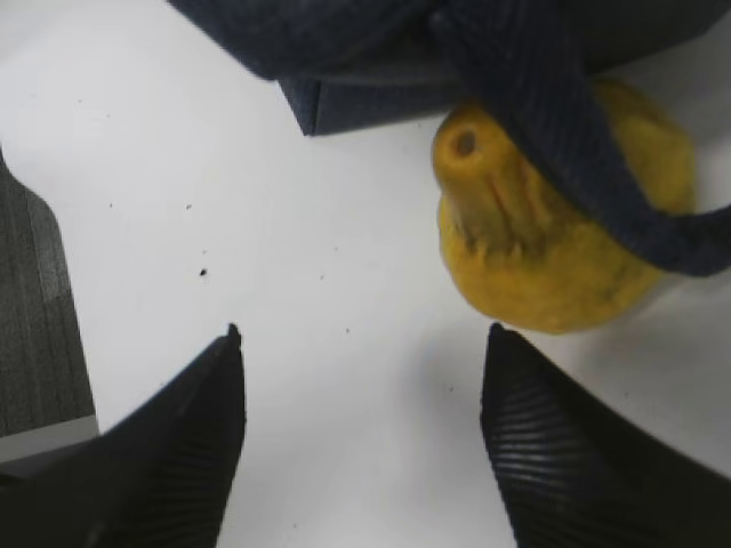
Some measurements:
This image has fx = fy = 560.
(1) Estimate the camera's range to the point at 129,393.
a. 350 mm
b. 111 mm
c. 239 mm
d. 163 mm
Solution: c
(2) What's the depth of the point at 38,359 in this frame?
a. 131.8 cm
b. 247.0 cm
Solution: a
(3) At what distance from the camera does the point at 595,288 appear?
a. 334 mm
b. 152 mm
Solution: b
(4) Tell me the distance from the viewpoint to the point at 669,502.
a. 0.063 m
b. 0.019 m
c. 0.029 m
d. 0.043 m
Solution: a
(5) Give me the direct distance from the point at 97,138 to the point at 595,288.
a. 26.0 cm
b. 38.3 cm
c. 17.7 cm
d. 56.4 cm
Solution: a
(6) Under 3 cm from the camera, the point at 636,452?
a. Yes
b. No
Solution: b
